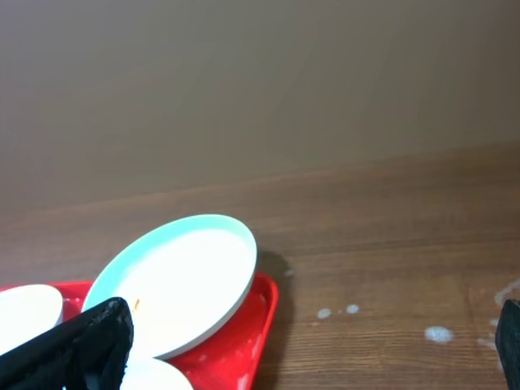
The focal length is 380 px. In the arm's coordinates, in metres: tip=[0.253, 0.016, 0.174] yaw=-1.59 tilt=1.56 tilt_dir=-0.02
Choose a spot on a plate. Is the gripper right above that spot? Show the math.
Plate: at (181, 273)
Spot straight below the gripper: below the image
Gap right in the image: about -0.187 m
Gap up in the image: about 0.264 m
Image right, in the arm's axes = (cos(yaw), sin(yaw)) = (cos(-1.59), sin(-1.59)) = (-0.019, -1.000)
Image up, in the arm's axes = (-sin(yaw), cos(yaw)) = (1.000, -0.019)
Move = gap right * image right + gap up * image up = -0.187 * (-0.019, -1.000) + 0.264 * (1.000, -0.019) = (0.268, 0.182) m
New position = tip + move = (0.253, 0.016) + (0.268, 0.182) = (0.521, 0.198) m
Length of the move = sqrt(0.268^2 + 0.182^2) = 0.324 m
Lined up (within 0.02 m)? 0.324 >= 0.02, so no
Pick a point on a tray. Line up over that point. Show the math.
Tray: at (217, 365)
Spot straight below the gripper: below the image
Gap right in the image: about -0.120 m
Gap up in the image: about 0.148 m
Image right, in the arm's axes = (cos(yaw), sin(yaw)) = (cos(-1.59), sin(-1.59)) = (-0.019, -1.000)
Image up, in the arm's axes = (-sin(yaw), cos(yaw)) = (1.000, -0.019)
Move = gap right * image right + gap up * image up = -0.120 * (-0.019, -1.000) + 0.148 * (1.000, -0.019) = (0.150, 0.117) m
New position = tip + move = (0.253, 0.016) + (0.150, 0.117) = (0.403, 0.133) m
Length of the move = sqrt(0.150^2 + 0.117^2) = 0.190 m
Lined up to begin with (within 0.02 m)? 0.190 >= 0.02, so no
